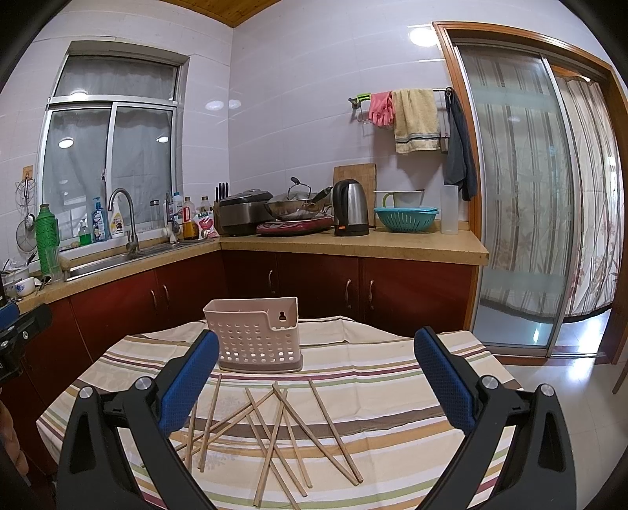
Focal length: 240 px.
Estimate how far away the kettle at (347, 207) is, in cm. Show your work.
Actual span ≈ 13.8 cm
Endpoints: (333, 208), (367, 206)
Span in pixels = √((367 - 333)² + (208 - 206)²) = 34 px
Depth = focal length × actual span / span in pixels = 240 × 13.8 / 34 = 97.4 cm
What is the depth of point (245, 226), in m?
1.24
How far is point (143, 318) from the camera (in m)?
0.78
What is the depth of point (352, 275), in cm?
80.5
